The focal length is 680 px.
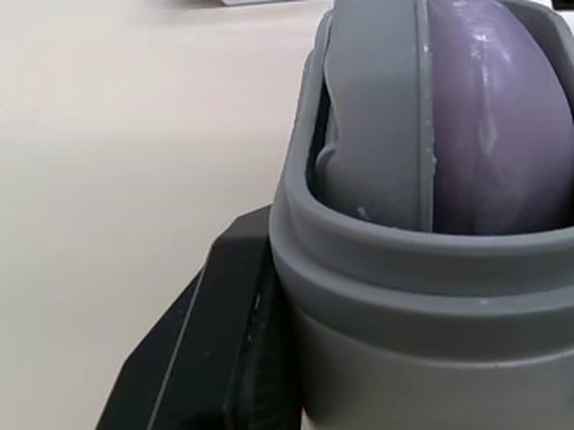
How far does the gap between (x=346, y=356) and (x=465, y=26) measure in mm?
38

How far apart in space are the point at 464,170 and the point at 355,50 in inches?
0.69

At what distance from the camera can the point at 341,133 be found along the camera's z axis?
0.236ft

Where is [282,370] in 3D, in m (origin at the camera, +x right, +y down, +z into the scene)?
(0.000, 0.016, 0.074)

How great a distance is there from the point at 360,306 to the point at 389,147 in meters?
0.017

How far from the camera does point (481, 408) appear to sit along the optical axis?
0.068 m

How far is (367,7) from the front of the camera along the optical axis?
75 millimetres

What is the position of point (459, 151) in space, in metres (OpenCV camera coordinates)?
(0.018, -0.007, 0.069)

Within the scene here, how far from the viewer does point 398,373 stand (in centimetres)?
6.8

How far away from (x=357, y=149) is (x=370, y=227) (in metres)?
0.012

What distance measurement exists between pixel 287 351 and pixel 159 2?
38.6 cm

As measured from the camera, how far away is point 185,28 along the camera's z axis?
0.387m

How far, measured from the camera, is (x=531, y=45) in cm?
7.6

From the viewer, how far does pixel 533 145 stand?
7.0 centimetres

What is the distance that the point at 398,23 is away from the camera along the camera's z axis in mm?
72

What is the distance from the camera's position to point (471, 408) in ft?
0.224

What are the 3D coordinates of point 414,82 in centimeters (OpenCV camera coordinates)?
(1.3, -1.4, 6.8)
